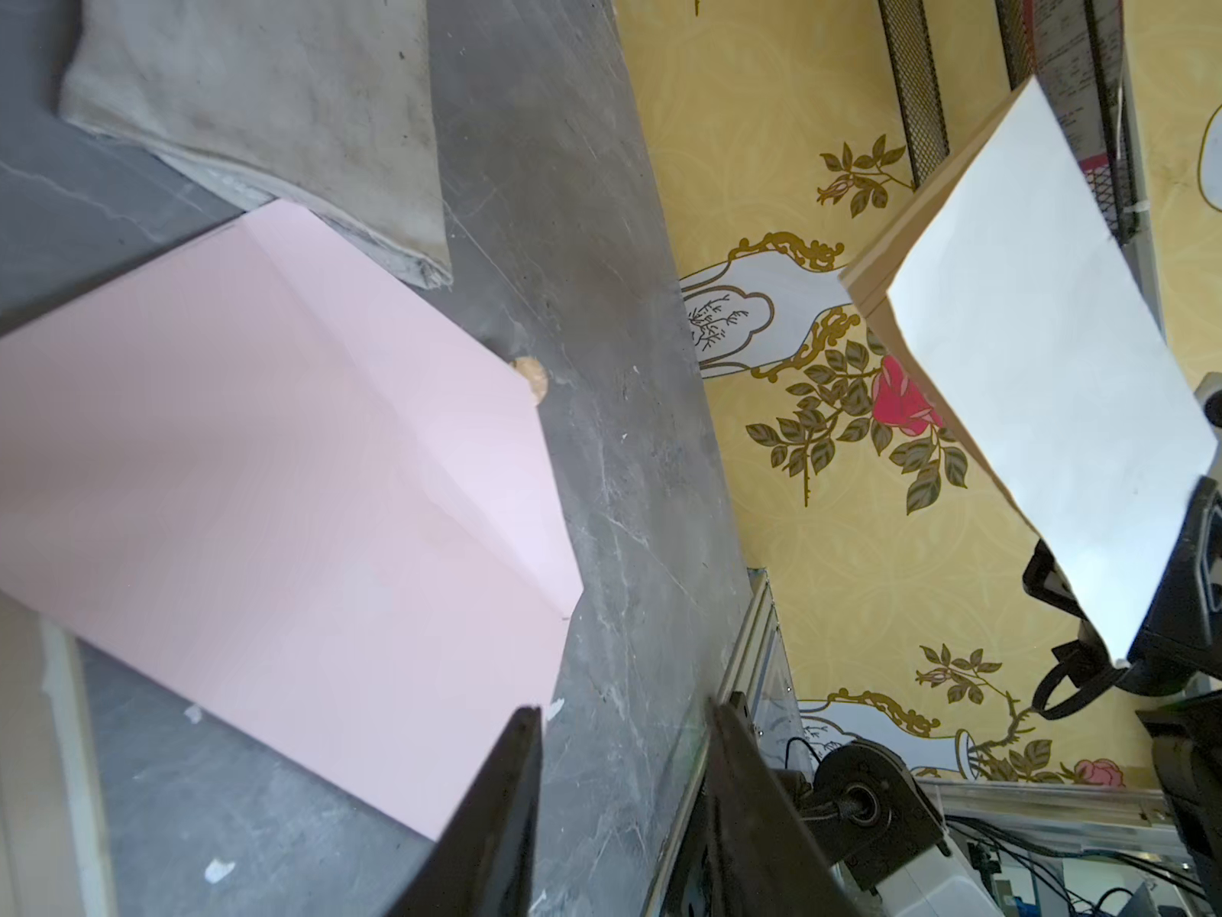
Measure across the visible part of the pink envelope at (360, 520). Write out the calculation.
True size ≈ 22.3 cm
Edges: (27, 326), (564, 639)
Apparent size = √((564 − 27)² + (639 − 326)²) = 622 px
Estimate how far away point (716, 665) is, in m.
0.469
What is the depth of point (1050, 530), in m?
0.184
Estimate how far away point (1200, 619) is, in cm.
22.2
